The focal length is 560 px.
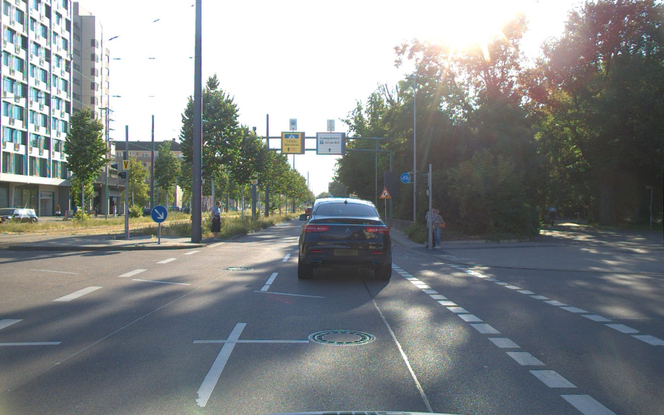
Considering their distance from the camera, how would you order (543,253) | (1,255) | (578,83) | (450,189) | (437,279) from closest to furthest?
(437,279) < (1,255) < (543,253) < (450,189) < (578,83)

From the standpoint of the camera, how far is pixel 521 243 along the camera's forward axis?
2472 cm

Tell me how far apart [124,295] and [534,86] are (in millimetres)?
40534

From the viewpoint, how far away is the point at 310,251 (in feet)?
35.2

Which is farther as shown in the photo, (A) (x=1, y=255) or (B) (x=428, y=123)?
(B) (x=428, y=123)

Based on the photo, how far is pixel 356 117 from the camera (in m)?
72.2

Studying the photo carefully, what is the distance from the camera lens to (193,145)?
2841 centimetres

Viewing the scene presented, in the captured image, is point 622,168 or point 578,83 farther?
point 622,168

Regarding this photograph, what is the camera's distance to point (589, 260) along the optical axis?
55.9 feet

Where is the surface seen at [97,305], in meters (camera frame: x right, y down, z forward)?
(-3.59, 1.44, 8.36)

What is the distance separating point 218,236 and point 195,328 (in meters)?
19.3

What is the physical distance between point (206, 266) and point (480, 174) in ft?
58.0

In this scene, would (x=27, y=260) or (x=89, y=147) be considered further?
(x=89, y=147)

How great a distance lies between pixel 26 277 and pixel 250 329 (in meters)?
6.80

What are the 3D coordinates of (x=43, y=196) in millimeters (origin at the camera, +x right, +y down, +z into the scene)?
(-41463, -1065, 78836)

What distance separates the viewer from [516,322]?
7430mm

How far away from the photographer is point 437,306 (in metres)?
8.63

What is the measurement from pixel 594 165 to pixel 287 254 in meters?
36.0

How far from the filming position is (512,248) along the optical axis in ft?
73.0

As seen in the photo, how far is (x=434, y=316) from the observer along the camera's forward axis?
7.83 metres

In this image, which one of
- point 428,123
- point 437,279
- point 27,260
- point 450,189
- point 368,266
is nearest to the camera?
point 368,266

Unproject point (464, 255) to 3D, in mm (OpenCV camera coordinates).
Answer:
(4552, 1751, 19932)

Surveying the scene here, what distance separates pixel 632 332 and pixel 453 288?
420cm
